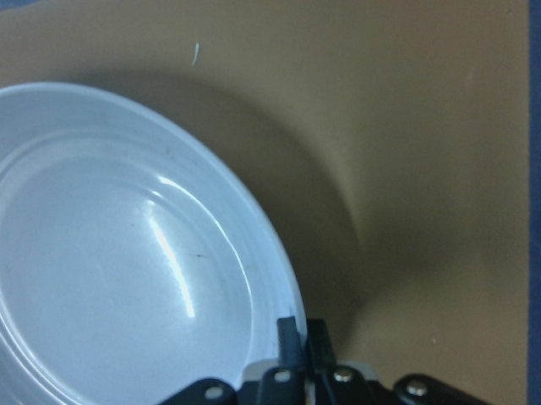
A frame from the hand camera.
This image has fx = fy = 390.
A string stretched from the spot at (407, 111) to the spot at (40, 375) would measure 0.216 meters.
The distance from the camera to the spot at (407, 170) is 0.146 meters.
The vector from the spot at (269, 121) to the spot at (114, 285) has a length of 0.105 meters.
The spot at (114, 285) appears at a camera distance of 0.181 meters.
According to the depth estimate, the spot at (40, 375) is 0.199 meters from the camera.
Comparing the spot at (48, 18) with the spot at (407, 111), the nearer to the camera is the spot at (407, 111).
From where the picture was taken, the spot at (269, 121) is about 0.153 meters away.
